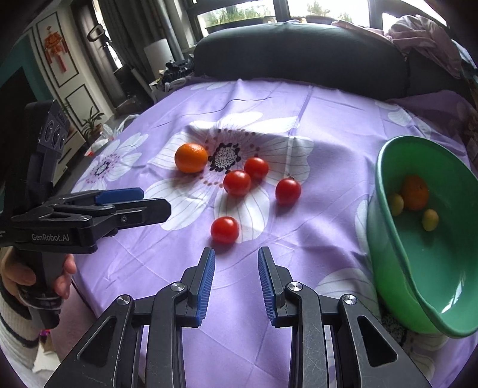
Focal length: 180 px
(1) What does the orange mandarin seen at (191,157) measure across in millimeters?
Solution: 47 mm
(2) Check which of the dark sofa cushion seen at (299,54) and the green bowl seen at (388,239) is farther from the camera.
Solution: The dark sofa cushion
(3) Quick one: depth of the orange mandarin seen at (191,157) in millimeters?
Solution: 234 mm
